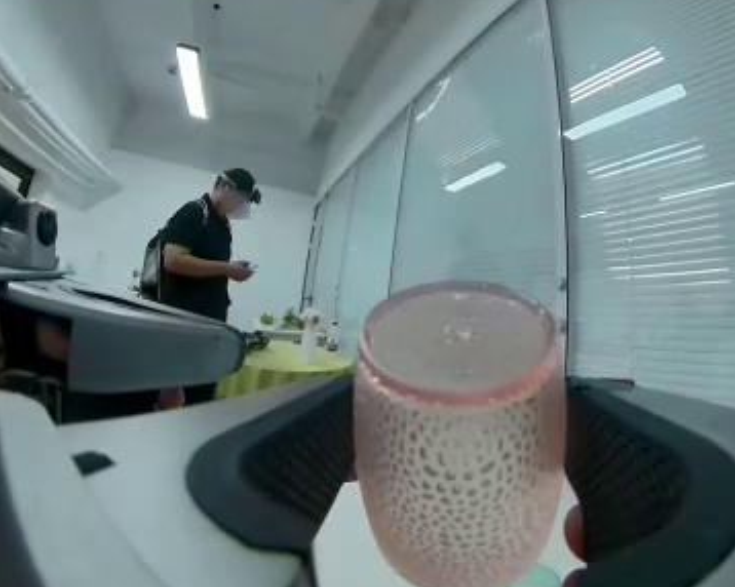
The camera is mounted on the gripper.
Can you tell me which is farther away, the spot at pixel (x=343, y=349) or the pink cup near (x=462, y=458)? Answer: the spot at pixel (x=343, y=349)
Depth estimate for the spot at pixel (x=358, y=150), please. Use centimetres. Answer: approximately 251.3 cm
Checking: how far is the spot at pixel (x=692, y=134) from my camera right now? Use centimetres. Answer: approximately 33.6 cm
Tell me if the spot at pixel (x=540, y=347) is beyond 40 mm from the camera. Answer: yes
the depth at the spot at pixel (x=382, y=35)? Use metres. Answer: approximately 2.164 m
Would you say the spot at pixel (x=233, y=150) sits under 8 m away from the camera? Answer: yes
